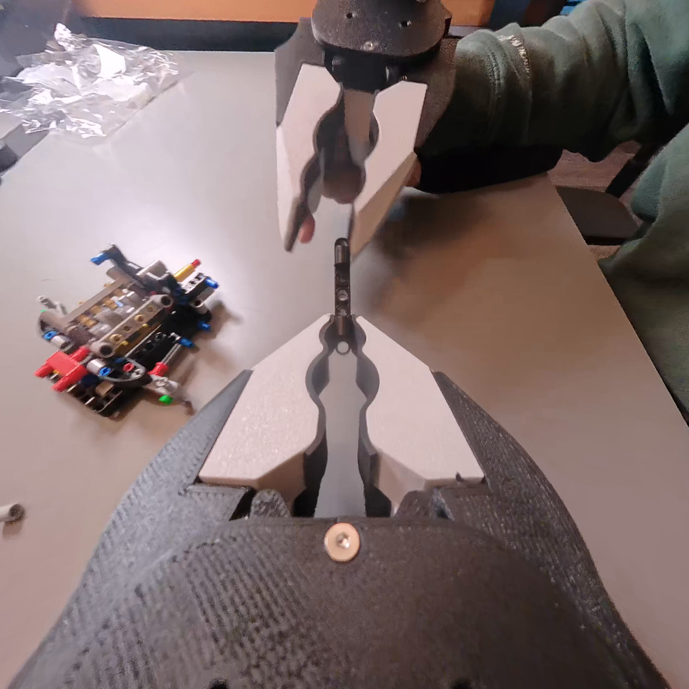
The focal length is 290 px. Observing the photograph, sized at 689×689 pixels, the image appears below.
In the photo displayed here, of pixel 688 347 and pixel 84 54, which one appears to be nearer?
pixel 688 347

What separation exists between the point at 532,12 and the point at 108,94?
0.952 m

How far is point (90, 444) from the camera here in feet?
0.535

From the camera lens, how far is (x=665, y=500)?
0.150 m

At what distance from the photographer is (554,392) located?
18.1cm

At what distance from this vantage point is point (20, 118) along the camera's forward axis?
35.3 cm

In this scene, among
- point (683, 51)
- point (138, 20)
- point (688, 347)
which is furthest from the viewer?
point (138, 20)

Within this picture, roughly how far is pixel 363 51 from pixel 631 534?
11.12 inches

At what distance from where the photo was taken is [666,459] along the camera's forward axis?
16.1 cm

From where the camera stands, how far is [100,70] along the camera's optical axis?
374 mm

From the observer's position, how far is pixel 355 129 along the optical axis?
0.184 metres

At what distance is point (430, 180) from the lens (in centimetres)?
28.0

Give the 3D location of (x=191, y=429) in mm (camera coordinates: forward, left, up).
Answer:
(75, 40, -22)

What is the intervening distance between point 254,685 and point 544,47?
39.0 centimetres

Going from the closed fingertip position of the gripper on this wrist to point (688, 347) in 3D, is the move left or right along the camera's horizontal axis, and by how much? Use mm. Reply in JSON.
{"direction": "right", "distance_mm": 207}

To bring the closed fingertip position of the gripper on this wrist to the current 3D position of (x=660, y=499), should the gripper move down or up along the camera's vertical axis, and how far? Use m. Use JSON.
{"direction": "down", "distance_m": 0.095}

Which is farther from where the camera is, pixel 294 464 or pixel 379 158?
pixel 379 158

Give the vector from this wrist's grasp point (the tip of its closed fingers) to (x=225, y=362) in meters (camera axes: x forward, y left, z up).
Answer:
(0.037, 0.078, -0.027)

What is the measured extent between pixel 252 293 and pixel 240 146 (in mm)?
222

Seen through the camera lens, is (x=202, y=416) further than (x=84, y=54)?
No

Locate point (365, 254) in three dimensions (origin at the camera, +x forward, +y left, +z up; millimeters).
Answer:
(243, -18, 76)

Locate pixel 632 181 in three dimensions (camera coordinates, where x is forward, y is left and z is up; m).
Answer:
(0.586, -0.584, 0.330)

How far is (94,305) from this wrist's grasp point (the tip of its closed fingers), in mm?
152

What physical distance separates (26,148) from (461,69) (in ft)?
1.512

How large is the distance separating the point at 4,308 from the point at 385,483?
11.83 inches

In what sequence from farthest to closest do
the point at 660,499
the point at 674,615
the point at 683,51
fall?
the point at 683,51, the point at 660,499, the point at 674,615

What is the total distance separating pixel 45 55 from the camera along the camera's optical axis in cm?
38.5
